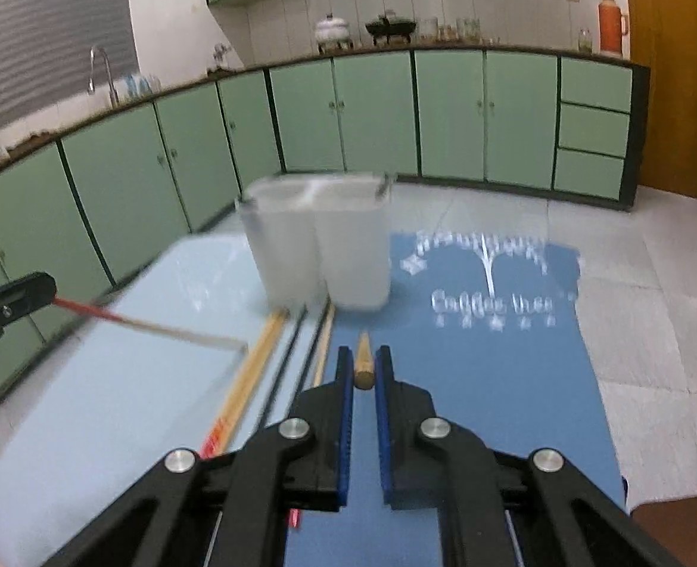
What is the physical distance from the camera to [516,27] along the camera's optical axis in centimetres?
159.1

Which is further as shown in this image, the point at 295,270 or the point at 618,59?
the point at 618,59

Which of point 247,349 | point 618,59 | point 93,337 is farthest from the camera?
point 618,59

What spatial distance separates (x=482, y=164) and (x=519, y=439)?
5.775 feet

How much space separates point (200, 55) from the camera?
202.6 cm

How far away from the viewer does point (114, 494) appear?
0.22 metres

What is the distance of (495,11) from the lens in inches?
62.60

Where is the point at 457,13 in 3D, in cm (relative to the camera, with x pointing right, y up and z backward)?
(64.6, 163.2, -169.9)

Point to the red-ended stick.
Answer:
(148, 324)

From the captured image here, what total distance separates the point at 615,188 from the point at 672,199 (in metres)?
0.69

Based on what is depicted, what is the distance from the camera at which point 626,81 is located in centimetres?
110.9

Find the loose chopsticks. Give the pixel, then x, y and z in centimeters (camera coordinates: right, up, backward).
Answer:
[257,361], at (-8.6, -7.4, -33.5)

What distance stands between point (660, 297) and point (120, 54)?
2.90m

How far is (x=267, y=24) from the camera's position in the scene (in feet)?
7.39

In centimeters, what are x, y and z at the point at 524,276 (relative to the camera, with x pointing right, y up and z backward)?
(20.3, 0.6, -38.7)

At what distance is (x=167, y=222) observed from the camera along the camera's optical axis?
1579 millimetres

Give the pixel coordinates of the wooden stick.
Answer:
(363, 365)

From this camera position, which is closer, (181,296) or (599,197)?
(181,296)

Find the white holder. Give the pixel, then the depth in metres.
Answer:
(320, 249), 0.356 metres

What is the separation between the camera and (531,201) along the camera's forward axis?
166.2cm

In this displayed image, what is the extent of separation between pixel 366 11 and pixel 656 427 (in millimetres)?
2606
